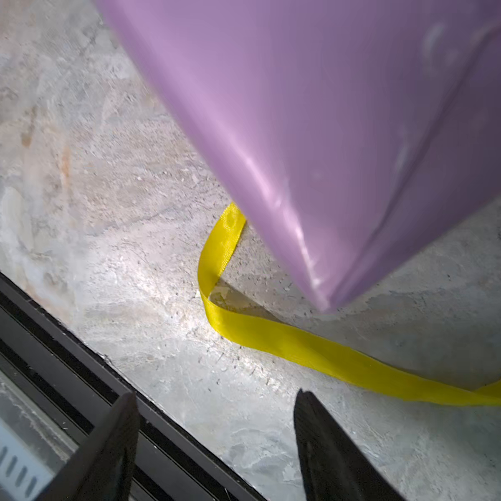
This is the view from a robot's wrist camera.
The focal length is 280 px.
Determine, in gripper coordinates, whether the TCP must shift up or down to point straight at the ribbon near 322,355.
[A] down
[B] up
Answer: A
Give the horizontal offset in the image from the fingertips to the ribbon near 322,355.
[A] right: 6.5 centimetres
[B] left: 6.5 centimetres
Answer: A
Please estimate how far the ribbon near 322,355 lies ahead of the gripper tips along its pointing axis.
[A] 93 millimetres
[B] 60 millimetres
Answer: B
